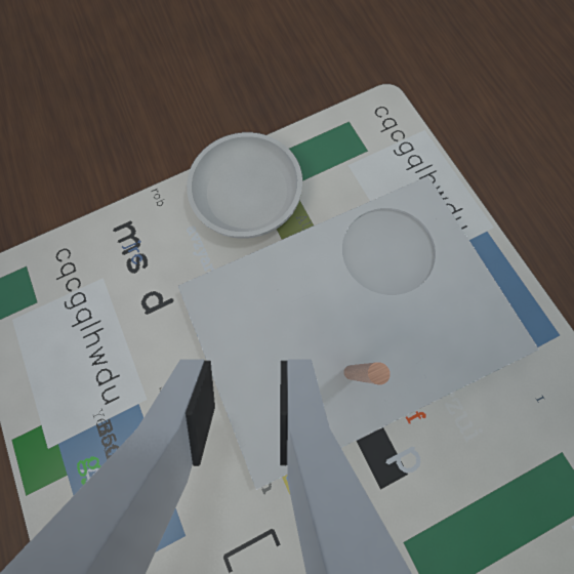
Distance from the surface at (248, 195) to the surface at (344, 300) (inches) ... 3.5
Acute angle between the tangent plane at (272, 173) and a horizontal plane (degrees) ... 0
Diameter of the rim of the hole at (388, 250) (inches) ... 2.1
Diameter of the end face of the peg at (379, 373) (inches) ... 0.3
